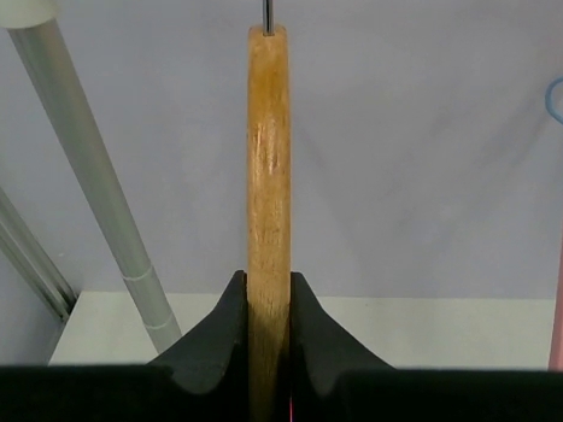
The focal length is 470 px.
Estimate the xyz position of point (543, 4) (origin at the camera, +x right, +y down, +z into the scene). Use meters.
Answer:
(0.200, -0.158, 0.361)

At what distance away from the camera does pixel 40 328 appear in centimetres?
66.0

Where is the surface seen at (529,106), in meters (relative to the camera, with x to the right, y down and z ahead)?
(0.222, -0.093, 0.421)

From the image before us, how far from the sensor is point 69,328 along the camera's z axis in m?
0.65

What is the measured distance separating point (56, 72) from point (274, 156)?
0.469 ft

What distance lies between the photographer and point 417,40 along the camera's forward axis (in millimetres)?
389

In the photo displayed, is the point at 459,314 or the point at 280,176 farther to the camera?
the point at 459,314

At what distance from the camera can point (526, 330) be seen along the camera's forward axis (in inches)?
23.02

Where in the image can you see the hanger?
[268,173]

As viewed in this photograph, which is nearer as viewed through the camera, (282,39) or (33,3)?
(282,39)

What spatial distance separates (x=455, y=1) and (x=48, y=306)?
642mm

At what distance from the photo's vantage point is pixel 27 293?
2.086ft

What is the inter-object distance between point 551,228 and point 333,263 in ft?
0.83

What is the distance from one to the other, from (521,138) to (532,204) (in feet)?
0.31

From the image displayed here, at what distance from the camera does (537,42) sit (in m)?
0.38

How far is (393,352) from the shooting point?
22.91 inches

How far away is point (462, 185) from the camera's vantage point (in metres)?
0.49
